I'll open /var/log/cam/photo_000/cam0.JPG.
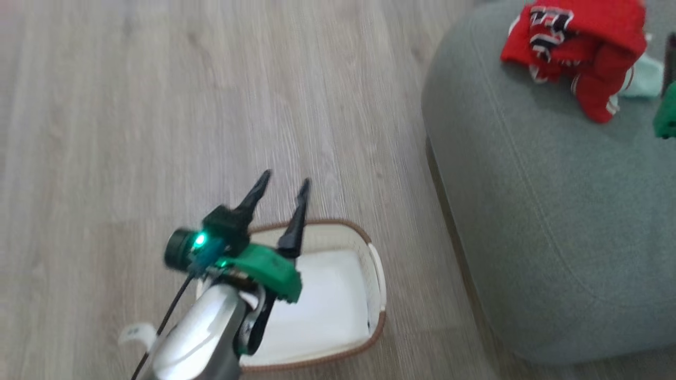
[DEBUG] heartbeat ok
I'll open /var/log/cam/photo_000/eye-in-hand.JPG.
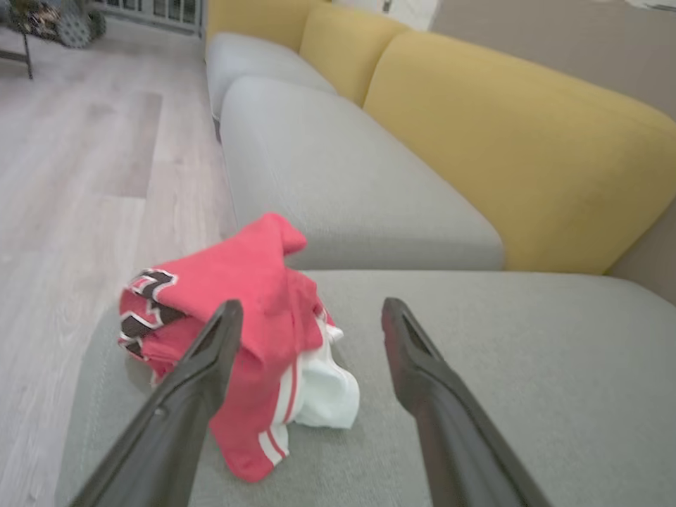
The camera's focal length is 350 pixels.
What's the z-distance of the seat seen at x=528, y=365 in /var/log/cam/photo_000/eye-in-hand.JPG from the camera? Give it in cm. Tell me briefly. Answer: About 46.7 cm from the camera.
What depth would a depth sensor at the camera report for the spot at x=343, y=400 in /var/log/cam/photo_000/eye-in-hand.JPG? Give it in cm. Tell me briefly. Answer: About 30.5 cm.
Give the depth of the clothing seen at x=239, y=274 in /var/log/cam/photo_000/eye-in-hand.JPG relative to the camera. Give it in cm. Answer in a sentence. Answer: That's 26.1 cm.
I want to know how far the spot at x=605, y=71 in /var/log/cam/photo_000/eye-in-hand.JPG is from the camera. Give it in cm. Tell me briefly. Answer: 100.4 cm from the camera.
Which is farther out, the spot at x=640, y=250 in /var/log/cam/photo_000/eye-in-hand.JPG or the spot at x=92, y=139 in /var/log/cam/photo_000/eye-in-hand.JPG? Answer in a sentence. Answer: That's the spot at x=92, y=139 in /var/log/cam/photo_000/eye-in-hand.JPG.
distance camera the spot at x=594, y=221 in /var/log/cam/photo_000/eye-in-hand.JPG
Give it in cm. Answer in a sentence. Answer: It's roughly 80.1 cm from the lens.
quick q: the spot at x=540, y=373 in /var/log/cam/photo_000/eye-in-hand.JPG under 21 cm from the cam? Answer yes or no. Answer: No
